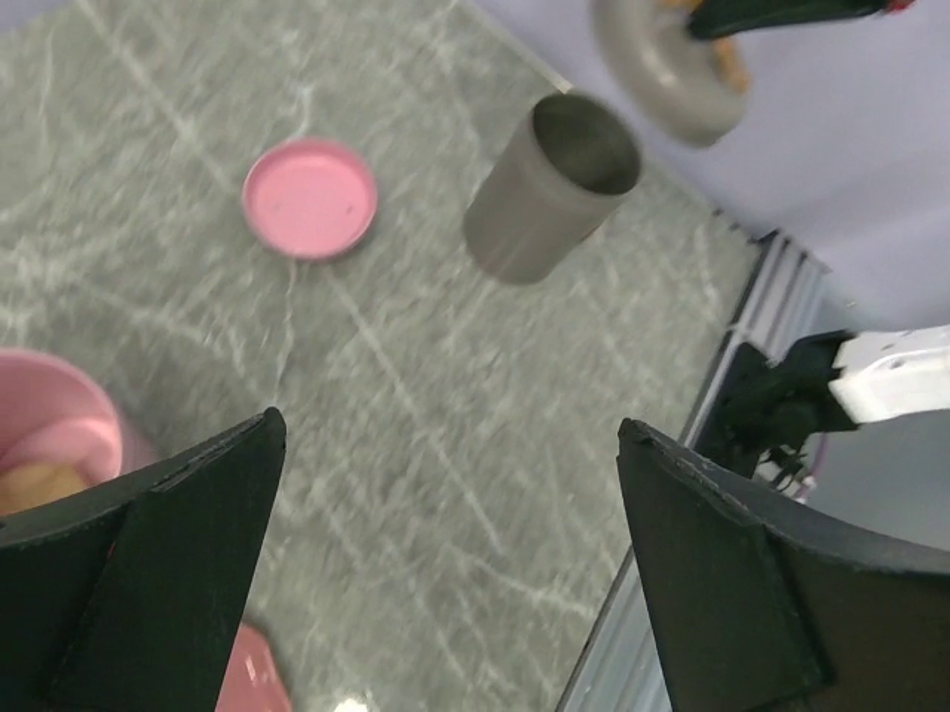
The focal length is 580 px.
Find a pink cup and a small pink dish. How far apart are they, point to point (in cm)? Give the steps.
Pink cup: at (61, 419), depth ≈ 39.7 cm
Small pink dish: at (308, 199), depth ≈ 52.3 cm
Gap in the image plane ≈ 23.0 cm
Depth gap = 52.3 - 39.7 = 12.6 cm
Distance = √(gap in the image plane² + depth gap²) = √(23.0² + 12.6²) = 26.2 cm
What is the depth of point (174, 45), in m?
0.536
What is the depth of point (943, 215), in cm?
63.8
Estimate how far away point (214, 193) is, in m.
0.503
